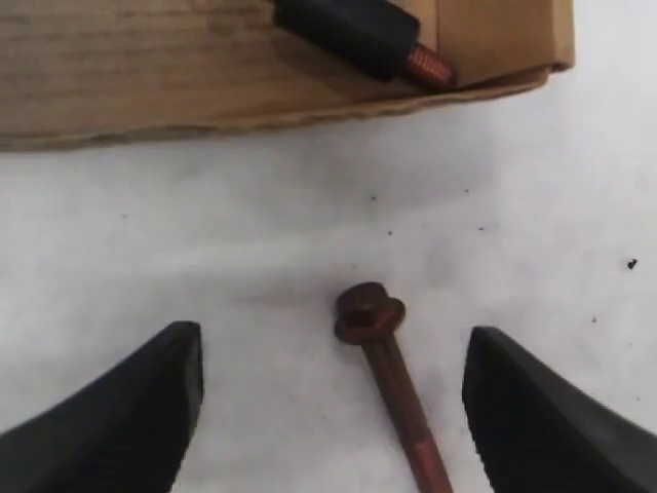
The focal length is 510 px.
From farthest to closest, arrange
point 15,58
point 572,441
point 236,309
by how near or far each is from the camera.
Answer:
1. point 236,309
2. point 15,58
3. point 572,441

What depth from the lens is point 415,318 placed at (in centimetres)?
15.5

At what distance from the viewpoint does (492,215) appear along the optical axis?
0.161 m

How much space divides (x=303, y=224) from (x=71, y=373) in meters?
0.069

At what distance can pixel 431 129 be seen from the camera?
0.152 meters

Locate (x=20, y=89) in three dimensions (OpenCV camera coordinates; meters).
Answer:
(-0.071, -0.031, 0.117)

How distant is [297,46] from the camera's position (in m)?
0.136

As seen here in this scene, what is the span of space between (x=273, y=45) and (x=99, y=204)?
0.197 ft

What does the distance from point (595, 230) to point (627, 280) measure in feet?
0.078

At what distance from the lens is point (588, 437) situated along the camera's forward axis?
73mm

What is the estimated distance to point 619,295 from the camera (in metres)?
0.181

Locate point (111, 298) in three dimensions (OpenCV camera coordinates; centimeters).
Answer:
(-5.4, 1.8, 12.7)

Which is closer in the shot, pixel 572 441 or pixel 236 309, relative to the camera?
pixel 572 441

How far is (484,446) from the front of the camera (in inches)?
4.25

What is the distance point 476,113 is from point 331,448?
11.0 cm

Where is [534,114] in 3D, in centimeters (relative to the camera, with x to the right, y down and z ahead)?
(6.6, -3.5, 16.4)

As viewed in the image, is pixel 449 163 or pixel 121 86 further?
pixel 449 163

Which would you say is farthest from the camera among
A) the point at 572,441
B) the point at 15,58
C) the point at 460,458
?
the point at 460,458

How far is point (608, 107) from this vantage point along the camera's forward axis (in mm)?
173

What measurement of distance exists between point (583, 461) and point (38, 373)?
118 mm

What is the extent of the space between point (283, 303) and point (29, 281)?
62 millimetres

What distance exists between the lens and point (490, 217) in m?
0.161

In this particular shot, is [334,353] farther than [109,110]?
Yes
